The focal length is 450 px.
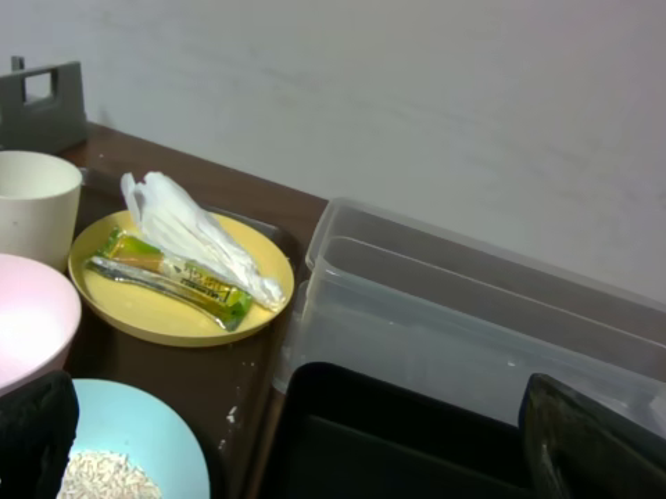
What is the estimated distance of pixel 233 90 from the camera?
0.577m

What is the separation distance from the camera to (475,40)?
0.514m

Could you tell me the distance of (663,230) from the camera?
57.4 cm

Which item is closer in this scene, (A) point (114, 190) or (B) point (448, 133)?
(A) point (114, 190)

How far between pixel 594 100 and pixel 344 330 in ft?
1.411

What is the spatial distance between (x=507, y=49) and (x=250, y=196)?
338 millimetres

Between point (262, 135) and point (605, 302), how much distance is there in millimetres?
429

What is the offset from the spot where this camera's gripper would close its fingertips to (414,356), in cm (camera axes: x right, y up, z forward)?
(5.8, -3.2, 18.8)

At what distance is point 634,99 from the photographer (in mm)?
515

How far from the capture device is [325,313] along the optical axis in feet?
0.897

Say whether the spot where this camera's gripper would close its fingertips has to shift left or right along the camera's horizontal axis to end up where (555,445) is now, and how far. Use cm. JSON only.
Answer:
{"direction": "right", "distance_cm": 5.0}

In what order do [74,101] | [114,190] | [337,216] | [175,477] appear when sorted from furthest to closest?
[74,101], [114,190], [337,216], [175,477]

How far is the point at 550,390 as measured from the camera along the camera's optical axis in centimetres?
9.0

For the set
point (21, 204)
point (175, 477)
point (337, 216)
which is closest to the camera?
point (175, 477)

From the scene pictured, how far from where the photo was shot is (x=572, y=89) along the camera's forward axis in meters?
0.520

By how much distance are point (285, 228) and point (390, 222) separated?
0.170m

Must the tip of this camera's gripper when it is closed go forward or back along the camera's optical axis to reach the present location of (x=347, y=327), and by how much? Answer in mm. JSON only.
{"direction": "forward", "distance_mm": 181}

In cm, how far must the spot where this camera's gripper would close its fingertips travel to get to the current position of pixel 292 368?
23.4

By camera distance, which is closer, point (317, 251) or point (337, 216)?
point (317, 251)

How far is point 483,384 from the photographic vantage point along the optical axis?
30.3 centimetres

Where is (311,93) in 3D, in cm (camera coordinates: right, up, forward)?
(-2.8, 19.6, 56.5)

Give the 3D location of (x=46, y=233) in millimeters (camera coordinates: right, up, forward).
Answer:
(-199, 11, 295)

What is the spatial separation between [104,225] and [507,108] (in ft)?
1.496

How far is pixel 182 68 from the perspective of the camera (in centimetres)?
57.4

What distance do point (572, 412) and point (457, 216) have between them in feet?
1.777

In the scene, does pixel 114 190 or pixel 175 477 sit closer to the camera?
pixel 175 477

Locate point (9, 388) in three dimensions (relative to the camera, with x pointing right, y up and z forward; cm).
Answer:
(-16.0, -6.9, 20.8)
